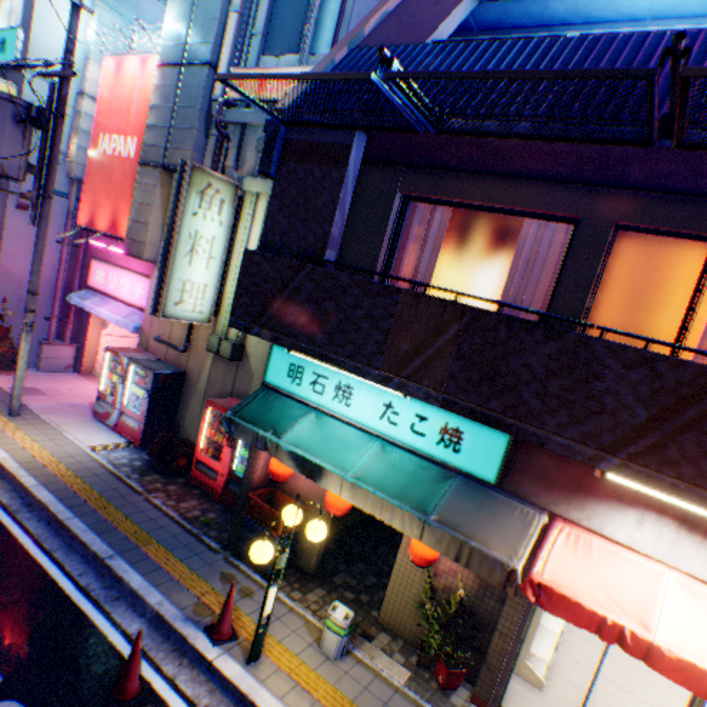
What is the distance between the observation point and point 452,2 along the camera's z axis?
7.47m

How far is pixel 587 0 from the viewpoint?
7.15m

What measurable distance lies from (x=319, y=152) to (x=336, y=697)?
24.3 feet

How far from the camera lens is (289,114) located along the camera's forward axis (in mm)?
6927

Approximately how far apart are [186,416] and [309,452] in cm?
668

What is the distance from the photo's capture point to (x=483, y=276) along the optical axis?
6857 millimetres

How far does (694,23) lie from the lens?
6.65 metres

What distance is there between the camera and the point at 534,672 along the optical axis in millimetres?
6830

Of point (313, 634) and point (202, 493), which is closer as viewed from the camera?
point (313, 634)

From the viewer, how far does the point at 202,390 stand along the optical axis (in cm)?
1209

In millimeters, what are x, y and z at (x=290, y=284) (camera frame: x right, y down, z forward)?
(-865, -944, 6624)

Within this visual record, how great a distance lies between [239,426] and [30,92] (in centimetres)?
1311

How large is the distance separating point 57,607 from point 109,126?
13.4 meters

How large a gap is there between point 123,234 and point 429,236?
10369 millimetres

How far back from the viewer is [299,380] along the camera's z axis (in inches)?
306

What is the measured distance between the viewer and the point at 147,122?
515 inches

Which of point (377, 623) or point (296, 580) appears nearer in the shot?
point (377, 623)

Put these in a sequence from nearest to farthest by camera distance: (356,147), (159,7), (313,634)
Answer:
1. (356,147)
2. (313,634)
3. (159,7)

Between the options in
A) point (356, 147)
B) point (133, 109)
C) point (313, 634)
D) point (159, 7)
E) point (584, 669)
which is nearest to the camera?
point (356, 147)

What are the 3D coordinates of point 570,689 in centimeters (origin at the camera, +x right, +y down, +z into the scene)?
(356, 551, 693)

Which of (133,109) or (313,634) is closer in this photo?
(313,634)

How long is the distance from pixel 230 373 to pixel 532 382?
8416 mm

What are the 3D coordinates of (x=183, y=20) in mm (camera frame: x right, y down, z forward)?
(-4210, -8306, 12370)
